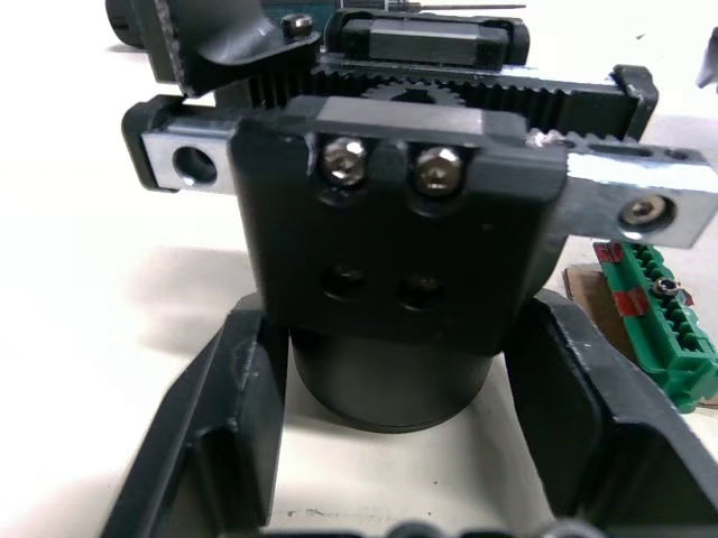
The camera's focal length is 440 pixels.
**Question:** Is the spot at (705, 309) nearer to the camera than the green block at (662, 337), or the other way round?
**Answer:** the green block at (662, 337)

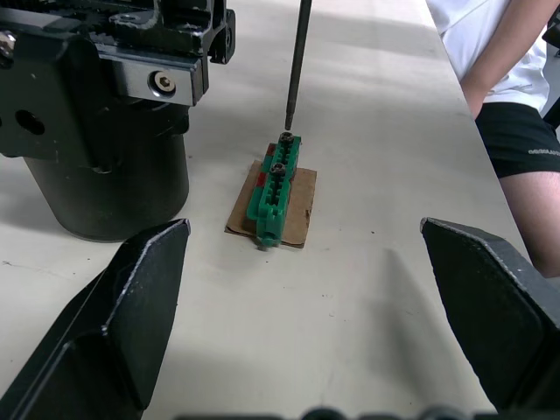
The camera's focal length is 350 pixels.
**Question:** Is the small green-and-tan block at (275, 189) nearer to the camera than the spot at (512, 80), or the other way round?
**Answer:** the small green-and-tan block at (275, 189)

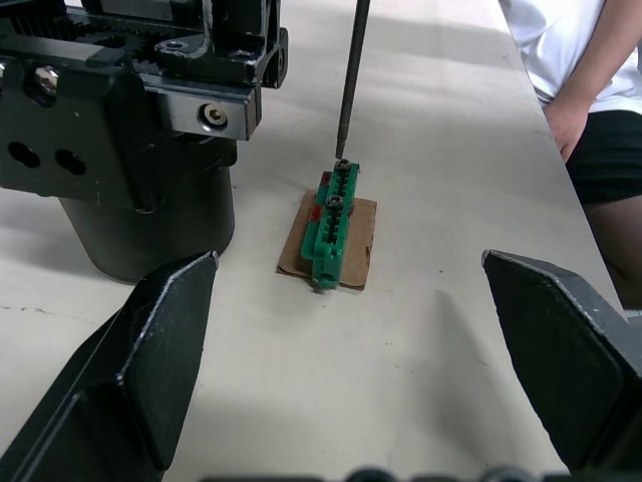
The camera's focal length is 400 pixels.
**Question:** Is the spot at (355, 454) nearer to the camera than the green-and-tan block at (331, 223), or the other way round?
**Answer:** the spot at (355, 454)

